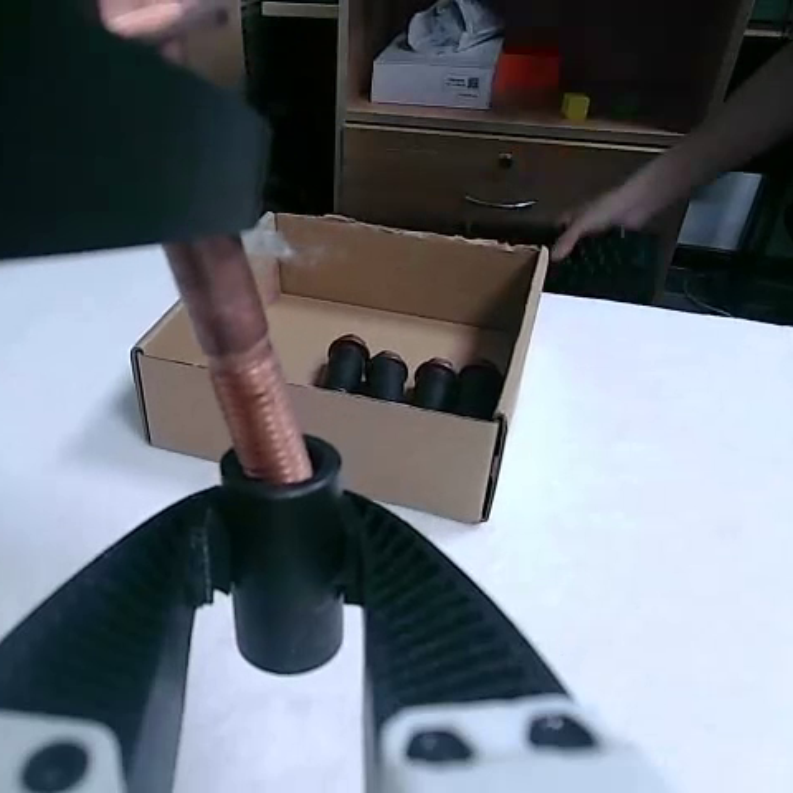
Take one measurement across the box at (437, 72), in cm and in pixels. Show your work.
Actual size ≈ 18.0 cm
Endpoints: (374, 71), (493, 73)
Size in the image = sqrt((493 - 374)^2 + (73 - 71)^2) = 119 px
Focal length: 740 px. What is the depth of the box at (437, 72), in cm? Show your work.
Distance from the camera = focal length * actual size / size in the image = 740 * 18.0 / 119 = 111.9 cm
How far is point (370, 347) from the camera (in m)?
0.392
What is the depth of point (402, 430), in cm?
27.5
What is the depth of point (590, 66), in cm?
125.1
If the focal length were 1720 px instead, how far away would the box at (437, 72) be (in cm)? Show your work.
Distance from the camera = focal length * actual size / size in the image = 1720 * 18.0 / 119 = 260.2 cm
